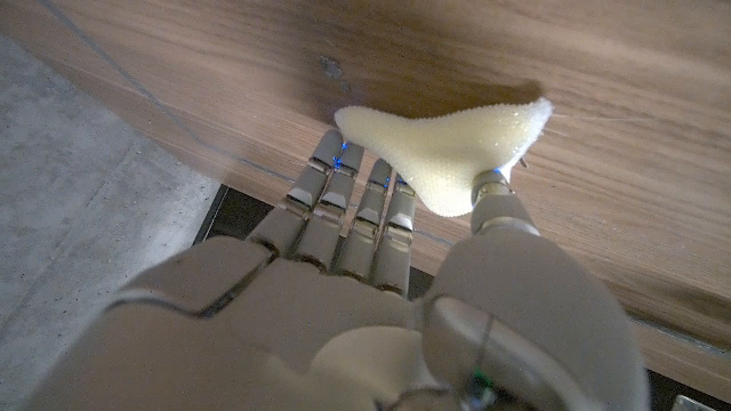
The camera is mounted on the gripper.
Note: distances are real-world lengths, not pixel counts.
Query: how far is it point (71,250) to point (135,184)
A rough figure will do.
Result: 15 centimetres.
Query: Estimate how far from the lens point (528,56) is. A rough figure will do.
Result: 10 centimetres.
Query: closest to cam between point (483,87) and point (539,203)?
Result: Point (483,87).
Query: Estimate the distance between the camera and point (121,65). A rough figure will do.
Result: 26 centimetres.
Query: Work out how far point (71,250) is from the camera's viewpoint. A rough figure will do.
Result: 47 centimetres.
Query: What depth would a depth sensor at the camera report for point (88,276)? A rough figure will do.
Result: 51 centimetres.
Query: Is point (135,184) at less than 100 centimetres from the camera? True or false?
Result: True.
